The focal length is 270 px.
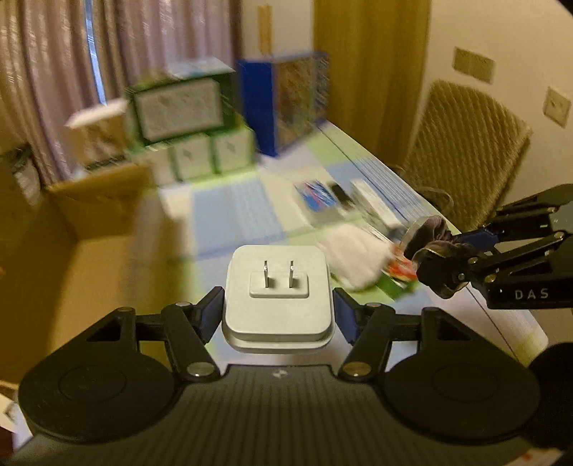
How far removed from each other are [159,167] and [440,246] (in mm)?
510

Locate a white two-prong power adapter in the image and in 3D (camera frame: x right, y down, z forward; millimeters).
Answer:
(278,298), at (-1, 35, 131)

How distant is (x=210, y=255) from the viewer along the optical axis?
40.9cm

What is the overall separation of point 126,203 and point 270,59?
0.426m

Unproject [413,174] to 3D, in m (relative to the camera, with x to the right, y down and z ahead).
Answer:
(0.541, -0.215, 0.973)

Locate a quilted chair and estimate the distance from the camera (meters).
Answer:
[462,151], 0.733 meters

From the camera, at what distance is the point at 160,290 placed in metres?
0.292

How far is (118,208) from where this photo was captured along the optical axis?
0.384m

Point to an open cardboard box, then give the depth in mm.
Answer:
(93,229), 394 mm

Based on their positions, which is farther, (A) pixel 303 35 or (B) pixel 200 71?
(A) pixel 303 35

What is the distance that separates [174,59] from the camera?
3.767 feet

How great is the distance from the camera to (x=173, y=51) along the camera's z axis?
1119 mm

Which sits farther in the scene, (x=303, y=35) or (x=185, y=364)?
(x=303, y=35)

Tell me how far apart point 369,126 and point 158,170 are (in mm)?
790

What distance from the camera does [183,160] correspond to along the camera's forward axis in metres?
0.515

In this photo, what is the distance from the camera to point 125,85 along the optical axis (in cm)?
112.2

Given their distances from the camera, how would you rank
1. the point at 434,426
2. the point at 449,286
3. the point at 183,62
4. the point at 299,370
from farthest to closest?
the point at 183,62
the point at 449,286
the point at 299,370
the point at 434,426

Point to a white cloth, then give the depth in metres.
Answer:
(353, 255), 0.341 metres

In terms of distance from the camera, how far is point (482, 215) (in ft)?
2.321

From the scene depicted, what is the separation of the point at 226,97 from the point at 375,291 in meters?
0.434

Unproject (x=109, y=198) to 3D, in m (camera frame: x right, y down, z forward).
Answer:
(-0.275, -0.048, 0.368)
